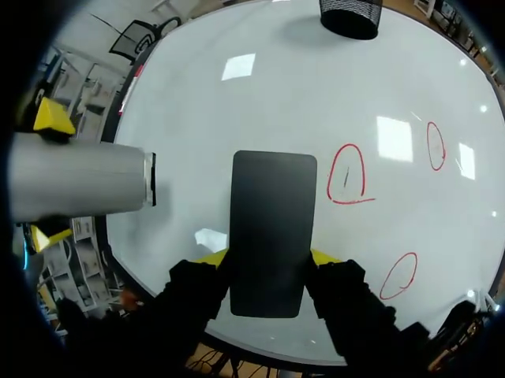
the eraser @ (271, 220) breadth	4.4 centimeters.
